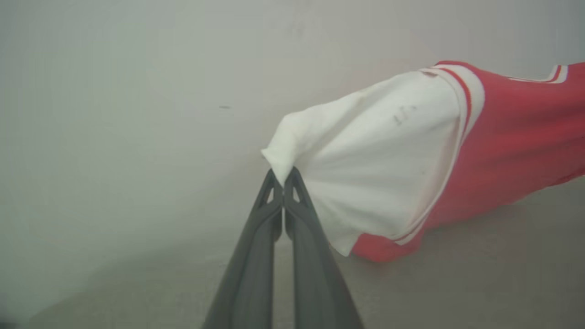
(1) Depth estimate for the point at (x=380, y=289), please. (Unit: m) A rough figure will do. Answer in a sentence.
Solution: Judging by eye, the point at (x=380, y=289) is 0.25m from the camera.
(2) Between the point at (x=236, y=85) and the point at (x=180, y=286), what's closest to the camera? Answer in a sentence.
Solution: Looking at the point at (x=236, y=85) and the point at (x=180, y=286), what sits nearer the lens is the point at (x=180, y=286).
(3) From this vantage point, how far off is the point at (x=491, y=238)? (Unit: m) A rough figure will do. Answer in a sentence.
Solution: Along the camera's viewing axis, the point at (x=491, y=238) is 0.30m out.
(4) Which is closer to the camera if you compare the point at (x=306, y=53) and the point at (x=483, y=307)? Answer in a sentence.
Solution: When the point at (x=306, y=53) and the point at (x=483, y=307) are compared by distance to the camera, the closer is the point at (x=483, y=307).
(5) Camera distance of the point at (x=257, y=106)? (Unit: m) A rough figure will do. Answer in a sentence.
Solution: Looking through the camera, the point at (x=257, y=106) is about 0.33m away.
